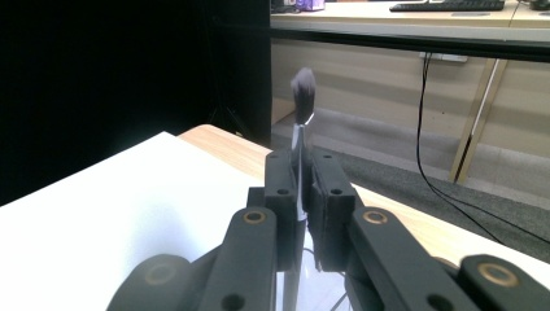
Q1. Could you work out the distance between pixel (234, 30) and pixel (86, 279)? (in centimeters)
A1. The segment joining pixel (234, 30) and pixel (86, 279) has a length of 111 centimeters.

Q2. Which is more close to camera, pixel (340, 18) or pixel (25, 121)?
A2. Pixel (340, 18) and pixel (25, 121) differ in depth, and the closer of them is pixel (25, 121).

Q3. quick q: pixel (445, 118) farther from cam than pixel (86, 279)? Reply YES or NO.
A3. YES

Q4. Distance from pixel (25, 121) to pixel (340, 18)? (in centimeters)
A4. Measured point to point, pixel (340, 18) and pixel (25, 121) are 121 centimeters apart.

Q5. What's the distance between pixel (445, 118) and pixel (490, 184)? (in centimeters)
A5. In the real scene, pixel (445, 118) and pixel (490, 184) are separated by 44 centimeters, point to point.

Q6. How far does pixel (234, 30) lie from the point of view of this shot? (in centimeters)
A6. The camera sees pixel (234, 30) at a depth of 120 centimeters.

